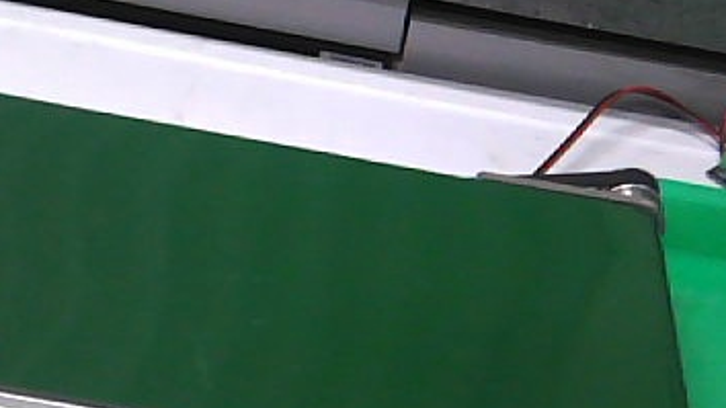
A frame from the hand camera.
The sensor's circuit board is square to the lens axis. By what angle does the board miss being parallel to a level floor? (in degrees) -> 51
